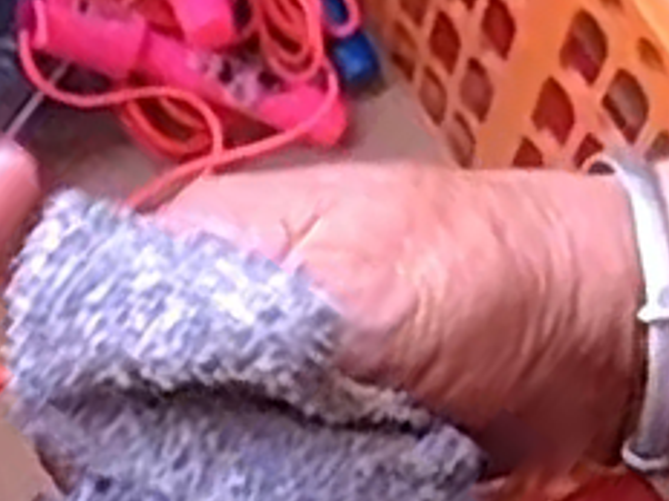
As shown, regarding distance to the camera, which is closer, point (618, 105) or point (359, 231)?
point (359, 231)

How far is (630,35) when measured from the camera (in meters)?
0.61

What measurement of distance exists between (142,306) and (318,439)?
0.04 meters

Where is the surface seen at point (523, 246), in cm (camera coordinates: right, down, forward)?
(3.4, -0.1, 30.6)

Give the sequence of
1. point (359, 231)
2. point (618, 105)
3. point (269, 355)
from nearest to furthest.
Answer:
point (269, 355), point (359, 231), point (618, 105)

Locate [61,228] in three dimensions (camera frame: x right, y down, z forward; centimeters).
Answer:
(-4.3, -0.3, 27.1)

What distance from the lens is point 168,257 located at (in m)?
0.27

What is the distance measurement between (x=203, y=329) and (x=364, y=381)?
38 mm

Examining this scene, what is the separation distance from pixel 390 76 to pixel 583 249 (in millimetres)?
585

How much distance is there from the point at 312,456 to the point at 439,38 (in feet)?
1.72

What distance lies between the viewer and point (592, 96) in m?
0.68

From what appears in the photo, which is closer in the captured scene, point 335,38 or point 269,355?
point 269,355

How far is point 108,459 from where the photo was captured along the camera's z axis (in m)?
0.28

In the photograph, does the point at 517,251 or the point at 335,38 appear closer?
the point at 517,251

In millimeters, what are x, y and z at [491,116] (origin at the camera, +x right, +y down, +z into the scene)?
(72, -61, 782)

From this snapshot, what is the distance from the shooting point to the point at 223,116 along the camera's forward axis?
0.83m

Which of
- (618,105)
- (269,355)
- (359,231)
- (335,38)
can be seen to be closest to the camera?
(269,355)

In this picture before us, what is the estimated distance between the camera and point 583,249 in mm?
311

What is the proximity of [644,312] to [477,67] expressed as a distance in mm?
476

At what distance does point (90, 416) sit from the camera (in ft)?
0.90

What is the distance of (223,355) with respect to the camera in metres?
0.26

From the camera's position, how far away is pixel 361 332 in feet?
0.95
